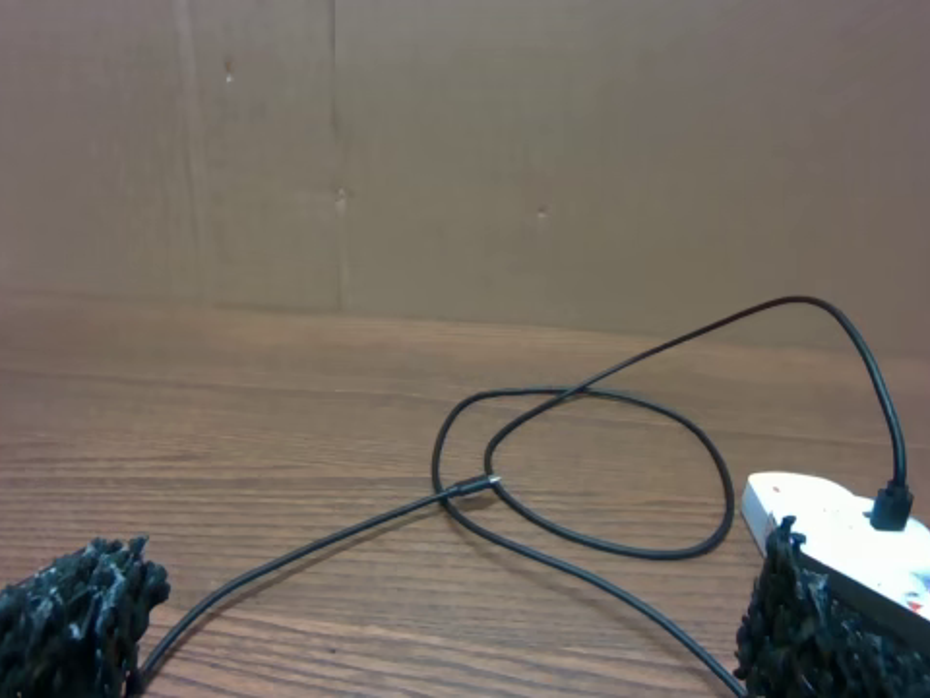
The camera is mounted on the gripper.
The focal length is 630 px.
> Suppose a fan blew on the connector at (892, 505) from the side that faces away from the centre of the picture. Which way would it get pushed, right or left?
left
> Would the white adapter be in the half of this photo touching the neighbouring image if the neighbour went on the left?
no
